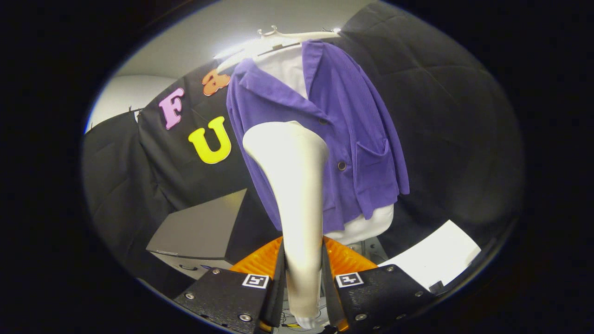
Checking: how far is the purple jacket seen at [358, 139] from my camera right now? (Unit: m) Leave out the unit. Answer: 0.32
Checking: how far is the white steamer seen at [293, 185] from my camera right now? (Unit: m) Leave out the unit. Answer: 0.12
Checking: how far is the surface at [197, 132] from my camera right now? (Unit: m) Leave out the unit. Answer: 0.84
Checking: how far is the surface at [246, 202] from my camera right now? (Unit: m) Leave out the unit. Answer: 0.45
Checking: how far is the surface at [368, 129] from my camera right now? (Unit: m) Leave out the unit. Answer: 0.31
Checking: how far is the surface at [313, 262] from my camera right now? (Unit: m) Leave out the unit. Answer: 0.10
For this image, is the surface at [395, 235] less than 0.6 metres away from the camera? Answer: No.
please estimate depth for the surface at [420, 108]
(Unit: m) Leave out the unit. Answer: 0.50
